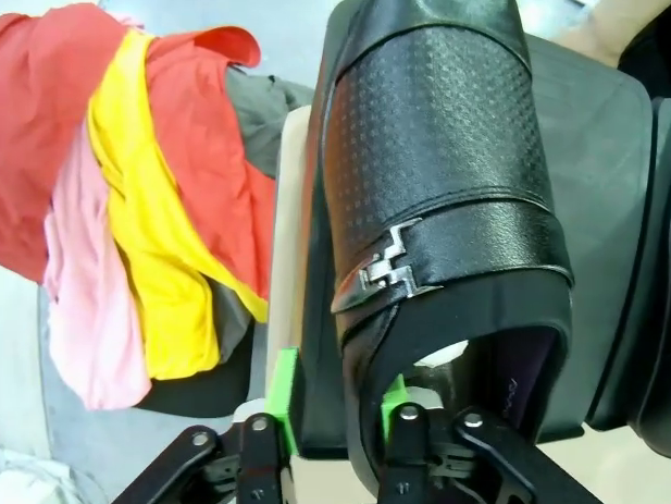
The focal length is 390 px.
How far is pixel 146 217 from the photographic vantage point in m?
0.532

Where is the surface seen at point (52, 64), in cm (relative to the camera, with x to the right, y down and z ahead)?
(-34.8, -23.3, 35.6)

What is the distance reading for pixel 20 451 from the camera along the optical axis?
1050mm

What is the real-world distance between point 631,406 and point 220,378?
0.683 meters

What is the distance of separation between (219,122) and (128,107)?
13.7cm

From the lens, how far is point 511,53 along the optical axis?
135 millimetres

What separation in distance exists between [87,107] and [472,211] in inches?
19.21

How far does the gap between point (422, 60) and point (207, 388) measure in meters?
0.734

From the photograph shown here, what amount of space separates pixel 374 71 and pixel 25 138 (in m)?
0.479

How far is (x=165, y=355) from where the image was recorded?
0.675m

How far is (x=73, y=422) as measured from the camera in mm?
1083

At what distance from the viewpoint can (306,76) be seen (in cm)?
111.0

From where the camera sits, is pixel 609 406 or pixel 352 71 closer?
pixel 352 71

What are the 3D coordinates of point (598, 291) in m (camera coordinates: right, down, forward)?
(0.167, 0.024, 0.210)

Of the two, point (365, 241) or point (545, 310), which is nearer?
point (545, 310)

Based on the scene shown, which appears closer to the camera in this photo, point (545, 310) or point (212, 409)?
point (545, 310)

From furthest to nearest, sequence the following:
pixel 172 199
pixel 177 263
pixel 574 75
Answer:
1. pixel 177 263
2. pixel 172 199
3. pixel 574 75

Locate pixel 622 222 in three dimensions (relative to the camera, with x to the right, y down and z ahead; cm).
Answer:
(18.0, -2.0, 20.1)

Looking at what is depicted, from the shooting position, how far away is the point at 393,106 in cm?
12.9

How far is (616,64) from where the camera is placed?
379 millimetres

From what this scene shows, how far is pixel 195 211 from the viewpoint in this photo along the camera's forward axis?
0.467 metres

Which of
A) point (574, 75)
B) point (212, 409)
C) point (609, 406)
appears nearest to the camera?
point (574, 75)

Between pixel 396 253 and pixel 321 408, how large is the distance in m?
0.130
